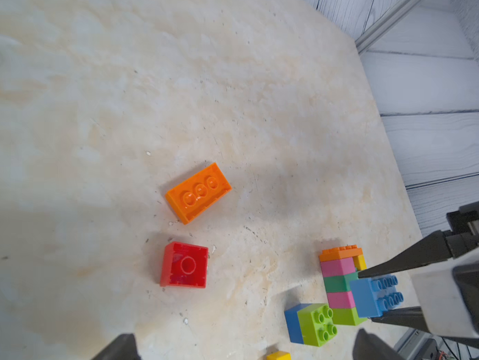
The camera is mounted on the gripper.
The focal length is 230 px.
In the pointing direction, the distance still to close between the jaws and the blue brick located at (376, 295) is 0.088 m.
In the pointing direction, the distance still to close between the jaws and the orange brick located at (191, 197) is 0.133 m.
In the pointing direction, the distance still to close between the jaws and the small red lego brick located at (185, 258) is 0.086 m.
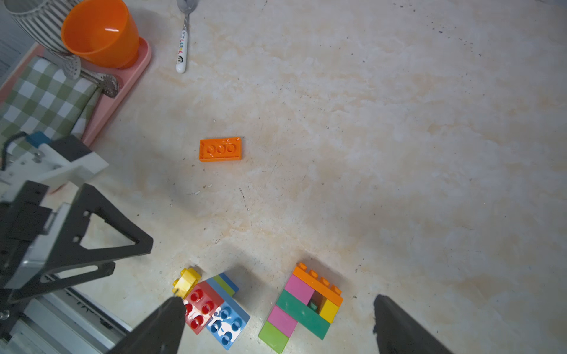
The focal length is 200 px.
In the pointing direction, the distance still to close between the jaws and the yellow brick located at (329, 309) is 0.081 m.
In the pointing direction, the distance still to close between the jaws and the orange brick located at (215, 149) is 0.230 m.
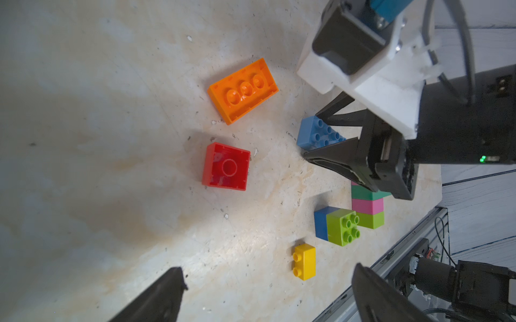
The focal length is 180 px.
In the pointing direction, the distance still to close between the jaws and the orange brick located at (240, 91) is 0.106 m.
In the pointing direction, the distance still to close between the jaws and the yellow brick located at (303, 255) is 0.074 m.
